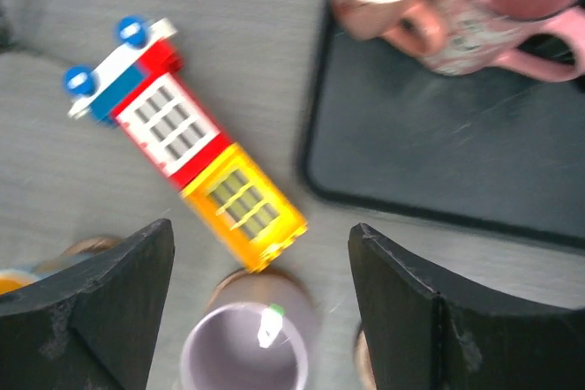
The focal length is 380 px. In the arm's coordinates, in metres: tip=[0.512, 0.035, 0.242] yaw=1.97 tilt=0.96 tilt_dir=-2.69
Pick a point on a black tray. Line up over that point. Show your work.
Black tray: at (486, 151)
Where the gripper would land: (282, 221)
Offset right in the image: about 0.190 m
Offset up in the image: about 0.064 m
Image right, in the arm's axes = (cos(yaw), sin(yaw)) = (cos(1.97), sin(1.97)) = (-0.389, 0.921)
Image up, in the arm's axes = (-sin(yaw), cos(yaw)) = (-0.921, -0.389)
Move = offset right * image right + offset up * image up = 0.190 * (-0.389, 0.921) + 0.064 * (-0.921, -0.389) = (-0.133, 0.150) m
Goal = tip + move = (0.512, 0.035) + (-0.133, 0.150) = (0.379, 0.185) m
Distance to move = sqrt((-0.133)^2 + 0.150^2) = 0.200 m
Lined up before moving (within 0.02 m)? 0.200 >= 0.02, so no
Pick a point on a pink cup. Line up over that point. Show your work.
Pink cup: at (505, 3)
Where the gripper would land: (282, 221)
Offset right in the image: about 0.150 m
Offset up in the image: about 0.142 m
Image right, in the arm's axes = (cos(yaw), sin(yaw)) = (cos(1.97), sin(1.97)) = (-0.389, 0.921)
Image up, in the arm's axes = (-sin(yaw), cos(yaw)) = (-0.921, -0.389)
Move = offset right * image right + offset up * image up = 0.150 * (-0.389, 0.921) + 0.142 * (-0.921, -0.389) = (-0.189, 0.083) m
Goal = tip + move = (0.512, 0.035) + (-0.189, 0.083) = (0.323, 0.118) m
Distance to move = sqrt((-0.189)^2 + 0.083^2) = 0.206 m
Lined up before moving (within 0.02 m)? 0.206 >= 0.02, so no
